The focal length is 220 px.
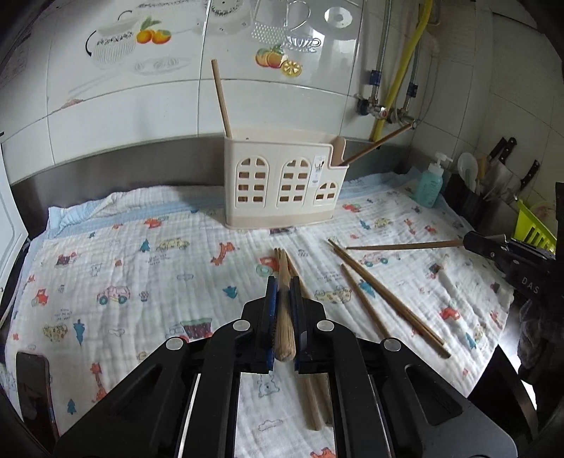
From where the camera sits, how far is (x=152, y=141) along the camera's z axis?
12.43 inches

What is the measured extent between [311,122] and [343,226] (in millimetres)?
247

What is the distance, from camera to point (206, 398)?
0.039m

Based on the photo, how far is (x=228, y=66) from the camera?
0.303 metres

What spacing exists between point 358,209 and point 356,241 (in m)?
0.111

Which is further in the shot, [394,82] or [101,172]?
[394,82]

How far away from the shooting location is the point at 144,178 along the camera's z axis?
0.338 m

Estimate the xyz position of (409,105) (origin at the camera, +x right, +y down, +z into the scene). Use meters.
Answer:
(0.388, -0.379, 0.511)

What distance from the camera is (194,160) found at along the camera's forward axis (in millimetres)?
365

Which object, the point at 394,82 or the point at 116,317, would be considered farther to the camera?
the point at 394,82

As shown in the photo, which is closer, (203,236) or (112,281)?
(112,281)

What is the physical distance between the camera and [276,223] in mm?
348

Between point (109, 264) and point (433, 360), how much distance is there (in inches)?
17.62

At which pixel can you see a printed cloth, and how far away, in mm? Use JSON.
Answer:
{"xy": [123, 268], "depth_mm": 232}

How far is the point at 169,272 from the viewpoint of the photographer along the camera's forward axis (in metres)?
0.246

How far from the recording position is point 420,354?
19.1 centimetres

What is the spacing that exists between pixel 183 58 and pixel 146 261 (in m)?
0.339

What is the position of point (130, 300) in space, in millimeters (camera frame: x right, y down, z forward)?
(-183, 86, 200)
